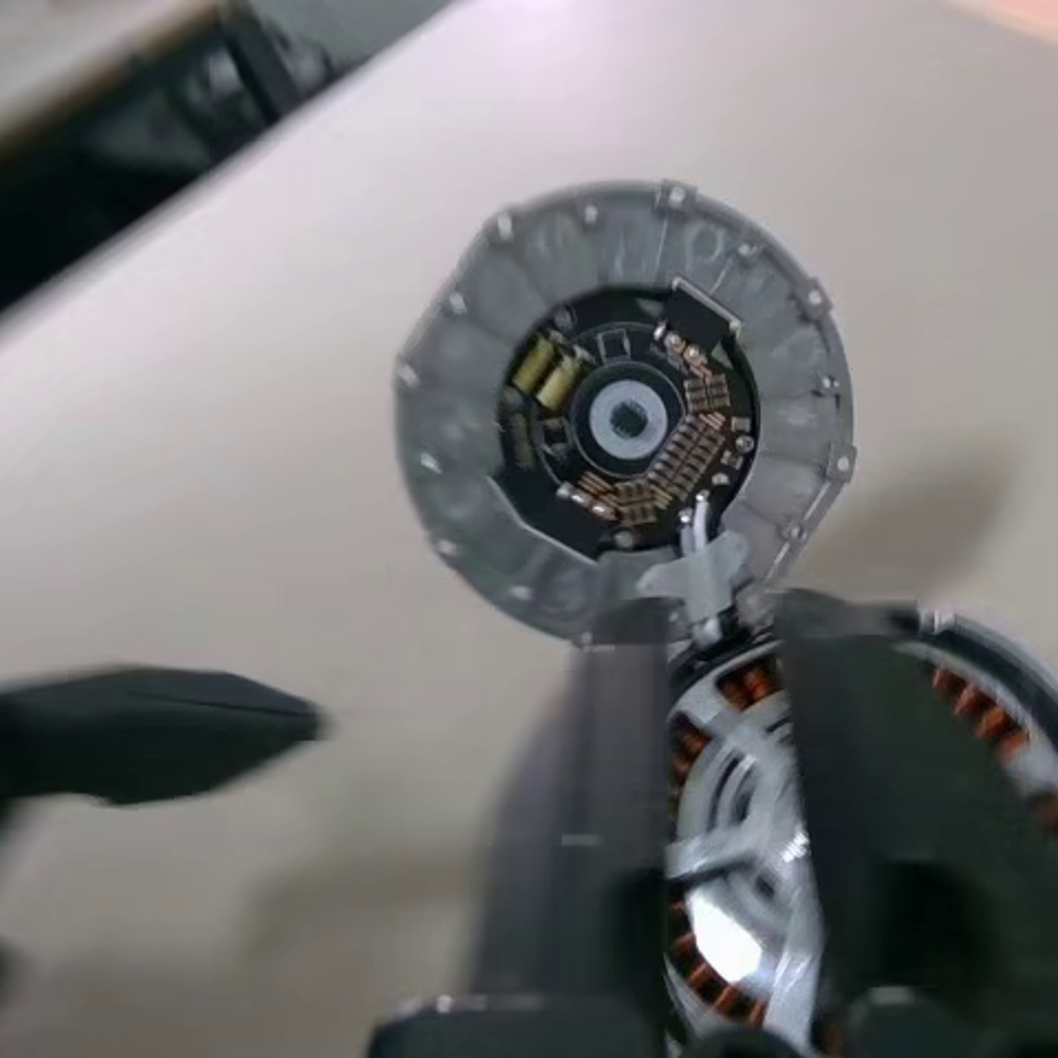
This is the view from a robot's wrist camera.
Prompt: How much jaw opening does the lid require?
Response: 0.076 m

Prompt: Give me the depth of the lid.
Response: 0.145 m

